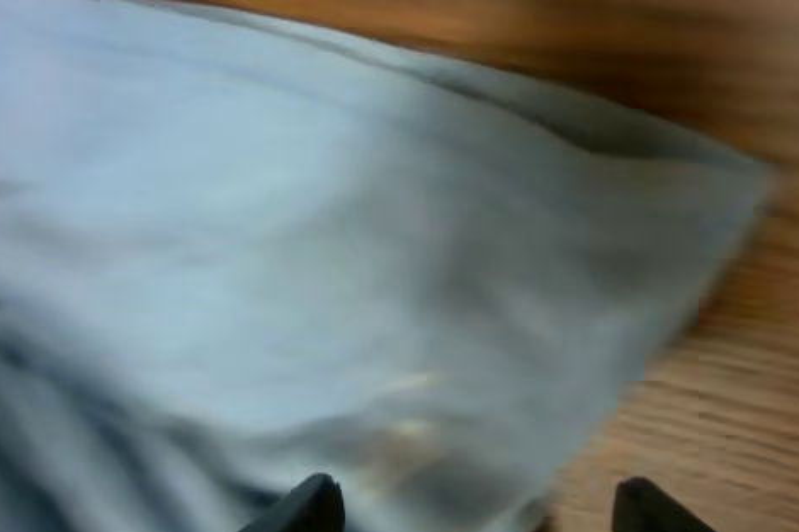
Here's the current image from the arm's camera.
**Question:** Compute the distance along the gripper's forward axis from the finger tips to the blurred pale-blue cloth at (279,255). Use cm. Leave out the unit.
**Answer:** 6.0

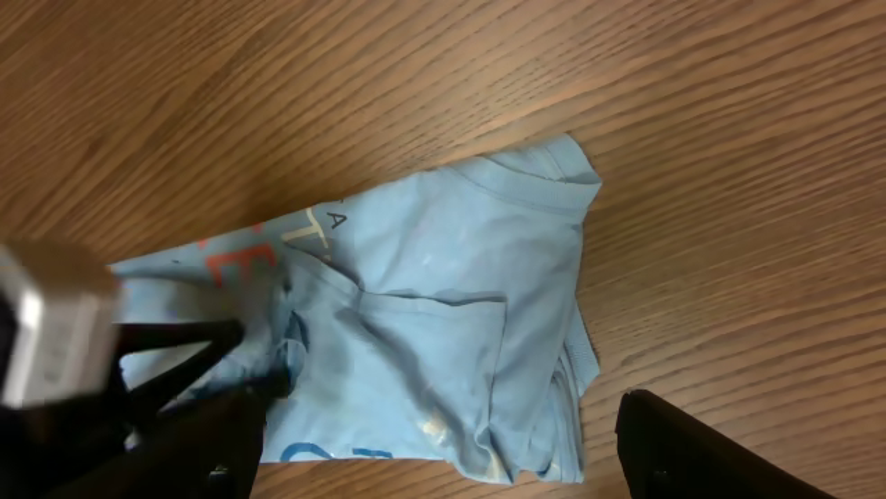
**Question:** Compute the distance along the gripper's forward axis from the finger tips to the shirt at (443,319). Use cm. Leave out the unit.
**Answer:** 17.0

